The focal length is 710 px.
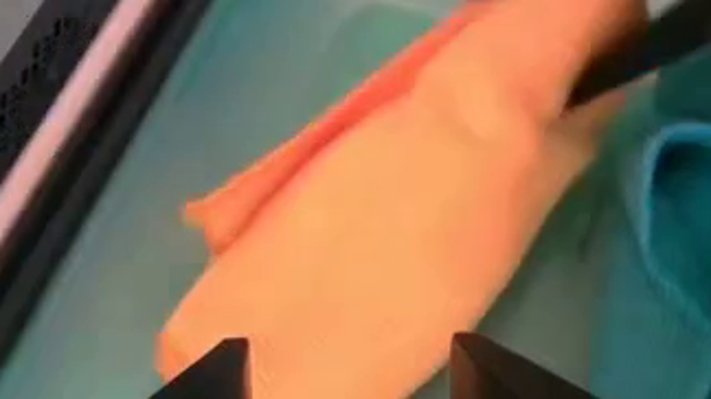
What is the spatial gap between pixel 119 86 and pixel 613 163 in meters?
0.15

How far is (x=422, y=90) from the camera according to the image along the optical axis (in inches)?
6.85

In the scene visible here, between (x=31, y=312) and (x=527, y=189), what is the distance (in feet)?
0.50

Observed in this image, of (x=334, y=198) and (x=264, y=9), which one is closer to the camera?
(x=334, y=198)

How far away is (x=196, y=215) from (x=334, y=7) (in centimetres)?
9.3

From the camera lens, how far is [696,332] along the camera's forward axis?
6.94 inches

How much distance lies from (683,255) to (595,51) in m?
0.06

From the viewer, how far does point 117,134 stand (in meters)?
0.23

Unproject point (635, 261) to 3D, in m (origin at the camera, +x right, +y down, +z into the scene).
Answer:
(0.072, 0.017, 0.192)

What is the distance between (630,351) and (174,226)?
0.14 meters

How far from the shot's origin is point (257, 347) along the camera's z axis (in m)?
0.17

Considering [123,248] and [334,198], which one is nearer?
[334,198]

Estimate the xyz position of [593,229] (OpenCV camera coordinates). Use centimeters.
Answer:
(6.8, 0.9, 21.4)

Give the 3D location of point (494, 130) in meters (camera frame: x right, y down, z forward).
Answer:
(0.031, -0.016, 0.169)

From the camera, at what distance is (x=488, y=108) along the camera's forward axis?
0.555 ft

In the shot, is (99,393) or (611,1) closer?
(611,1)

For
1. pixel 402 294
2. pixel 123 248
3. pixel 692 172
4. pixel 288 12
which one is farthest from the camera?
pixel 288 12

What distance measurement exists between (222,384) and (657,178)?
147mm

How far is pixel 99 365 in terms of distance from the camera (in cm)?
20.8

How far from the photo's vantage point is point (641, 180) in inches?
7.28

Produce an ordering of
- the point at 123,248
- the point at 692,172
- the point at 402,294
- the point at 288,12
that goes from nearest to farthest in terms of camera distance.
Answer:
the point at 402,294 < the point at 692,172 < the point at 123,248 < the point at 288,12

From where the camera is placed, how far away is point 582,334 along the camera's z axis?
0.669 feet

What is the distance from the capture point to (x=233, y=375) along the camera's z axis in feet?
0.29
